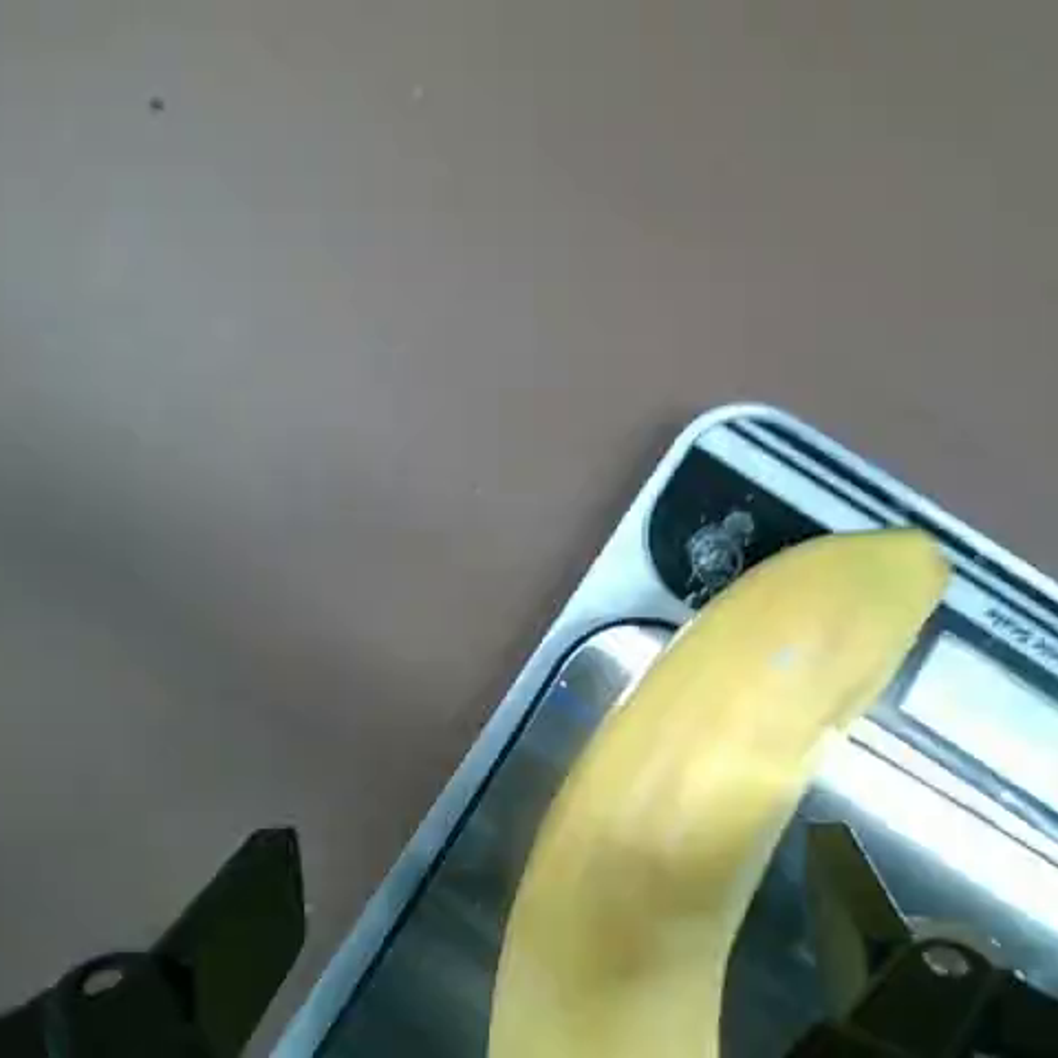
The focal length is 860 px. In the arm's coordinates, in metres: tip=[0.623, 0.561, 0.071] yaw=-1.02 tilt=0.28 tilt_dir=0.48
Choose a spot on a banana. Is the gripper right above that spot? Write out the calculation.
Banana: pixel (702, 816)
Spot straight below the gripper: (560, 831)
Gap right in the image ≈ 0.025 m
Gap up in the image ≈ 0.003 m
Image right, in the arm's axes = (cos(yaw), sin(yaw)) = (cos(-1.02), sin(-1.02)) = (0.523, -0.852)
Image up, in the arm's axes = (-sin(yaw), cos(yaw)) = (0.852, 0.523)
Move = gap right * image right + gap up * image up = 0.025 * (0.523, -0.852) + 0.003 * (0.852, 0.523) = (0.016, -0.020) m
Goal = tip + move = (0.623, 0.561) + (0.016, -0.020) = (0.639, 0.541) m
Distance to move = sqrt(0.016^2 + (-0.020)^2) = 0.026 m
Lined up (within 0.02 m)? 0.026 >= 0.02, so no
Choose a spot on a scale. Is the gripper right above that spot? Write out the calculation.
Scale: pixel (1003, 739)
Spot straight below the gripper: (560, 831)
Gap right in the image ≈ 0.098 m
Gap up in the image ≈ 0.014 m
Image right, in the arm's axes = (cos(yaw), sin(yaw)) = (cos(-1.02), sin(-1.02)) = (0.523, -0.852)
Image up, in the arm's axes = (-sin(yaw), cos(yaw)) = (0.852, 0.523)
Move = gap right * image right + gap up * image up = 0.098 * (0.523, -0.852) + 0.014 * (0.852, 0.523) = (0.063, -0.076) m
Goal = tip + move = (0.623, 0.561) + (0.063, -0.076) = (0.686, 0.485) m
Distance to move = sqrt(0.063^2 + (-0.076)^2) = 0.099 m
Lined up (within 0.02 m)? 0.099 >= 0.02, so no
